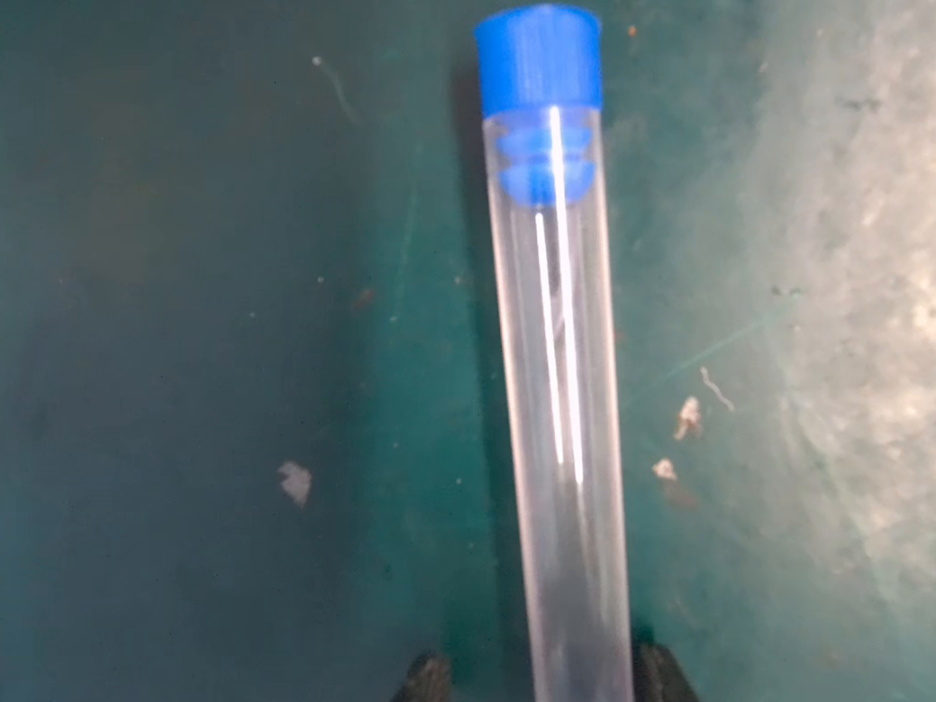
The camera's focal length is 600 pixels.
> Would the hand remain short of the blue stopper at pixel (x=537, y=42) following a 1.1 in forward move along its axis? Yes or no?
no
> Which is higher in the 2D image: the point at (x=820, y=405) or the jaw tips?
the point at (x=820, y=405)
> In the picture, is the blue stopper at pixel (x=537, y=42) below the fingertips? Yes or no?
no
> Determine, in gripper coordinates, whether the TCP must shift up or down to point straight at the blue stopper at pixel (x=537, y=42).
up
